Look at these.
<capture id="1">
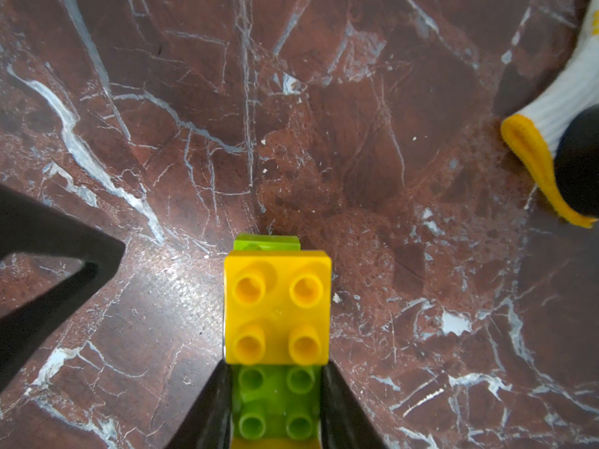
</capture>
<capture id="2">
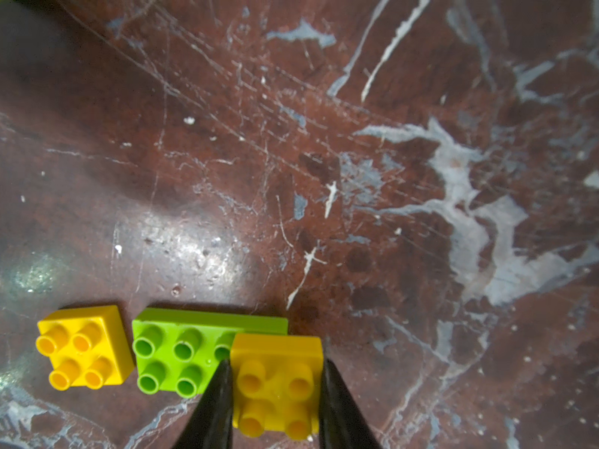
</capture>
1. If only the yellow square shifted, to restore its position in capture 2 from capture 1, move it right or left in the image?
left
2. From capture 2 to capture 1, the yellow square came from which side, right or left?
left
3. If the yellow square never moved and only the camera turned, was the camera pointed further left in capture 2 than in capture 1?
no
